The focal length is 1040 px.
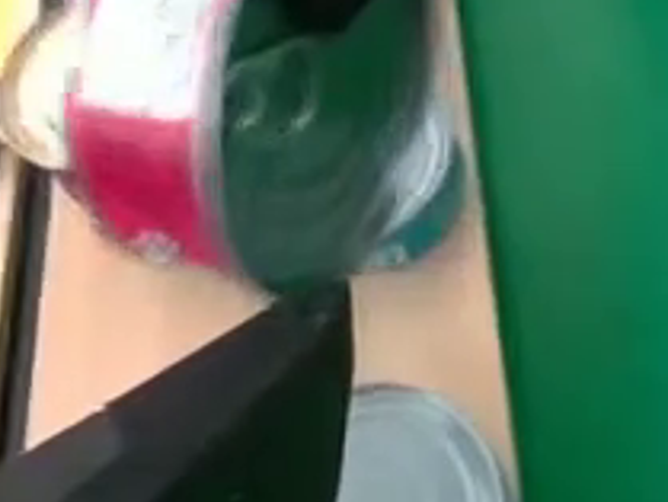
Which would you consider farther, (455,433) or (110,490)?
(455,433)

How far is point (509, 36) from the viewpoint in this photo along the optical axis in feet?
1.696

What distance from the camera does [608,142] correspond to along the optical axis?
476 millimetres

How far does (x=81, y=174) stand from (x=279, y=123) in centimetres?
3.6

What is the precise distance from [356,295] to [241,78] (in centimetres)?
25.3

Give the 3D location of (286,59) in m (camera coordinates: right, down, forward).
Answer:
(-0.008, -0.036, 0.195)

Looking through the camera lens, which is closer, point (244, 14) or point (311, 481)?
point (311, 481)

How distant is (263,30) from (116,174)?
36 millimetres

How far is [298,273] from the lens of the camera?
211 millimetres

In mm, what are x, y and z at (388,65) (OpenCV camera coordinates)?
(12, -40, 223)

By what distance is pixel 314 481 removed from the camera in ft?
0.310

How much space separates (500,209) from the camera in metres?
0.480

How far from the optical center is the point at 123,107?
0.182 metres

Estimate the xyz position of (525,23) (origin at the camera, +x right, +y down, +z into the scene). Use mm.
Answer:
(99, -117, 518)

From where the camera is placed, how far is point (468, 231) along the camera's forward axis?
0.429m

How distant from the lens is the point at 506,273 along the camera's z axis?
466mm

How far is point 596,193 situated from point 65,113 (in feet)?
1.068

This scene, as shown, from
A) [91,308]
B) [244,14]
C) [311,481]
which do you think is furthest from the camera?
[91,308]

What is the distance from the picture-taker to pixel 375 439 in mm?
339

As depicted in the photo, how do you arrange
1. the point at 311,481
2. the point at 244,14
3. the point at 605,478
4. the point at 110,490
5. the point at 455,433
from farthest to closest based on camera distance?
1. the point at 605,478
2. the point at 455,433
3. the point at 244,14
4. the point at 311,481
5. the point at 110,490

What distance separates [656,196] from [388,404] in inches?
7.38
